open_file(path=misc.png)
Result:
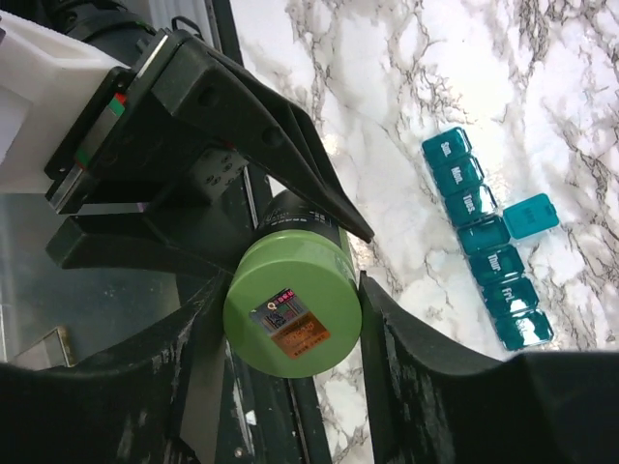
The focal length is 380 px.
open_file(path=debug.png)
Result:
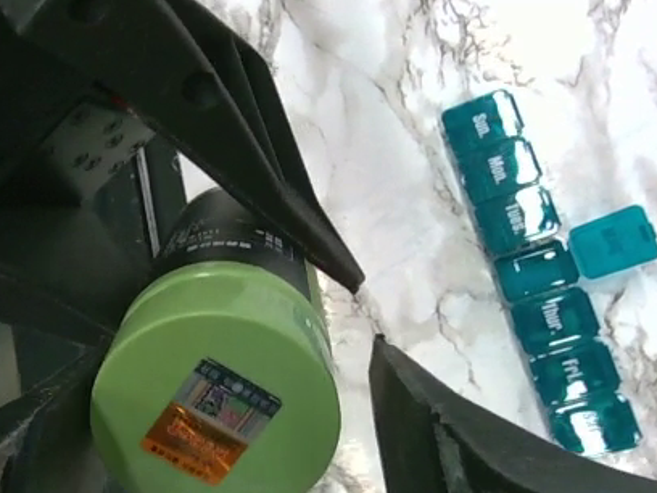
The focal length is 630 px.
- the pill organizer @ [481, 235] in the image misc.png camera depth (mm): 334
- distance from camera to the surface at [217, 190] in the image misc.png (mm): 213
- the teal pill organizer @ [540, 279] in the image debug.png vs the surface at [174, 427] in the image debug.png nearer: surface at [174, 427] in the image debug.png
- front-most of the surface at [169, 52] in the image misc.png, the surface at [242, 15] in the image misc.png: surface at [169, 52] in the image misc.png
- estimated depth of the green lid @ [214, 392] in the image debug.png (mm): 118
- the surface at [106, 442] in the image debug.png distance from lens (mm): 119
